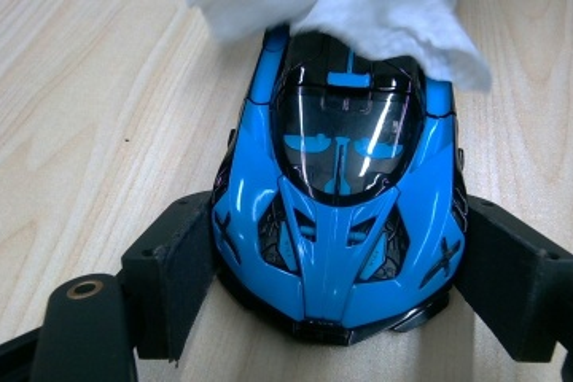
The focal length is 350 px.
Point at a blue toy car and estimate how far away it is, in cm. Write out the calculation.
Pixel: (339, 207)
Edges: (306, 338), (379, 63)
Size in the image = √((379 - 306)² + (338 - 63)²) = 285 px
Real size ≈ 7.0 cm
Distance from the camera = focal length · real size / size in the image = 350 · 7.0 / 285 = 8.6 cm
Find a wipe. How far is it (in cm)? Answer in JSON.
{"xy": [389, 27], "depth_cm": 9.2}
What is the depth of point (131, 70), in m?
0.146
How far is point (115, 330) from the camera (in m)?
0.049
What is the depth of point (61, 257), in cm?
11.1
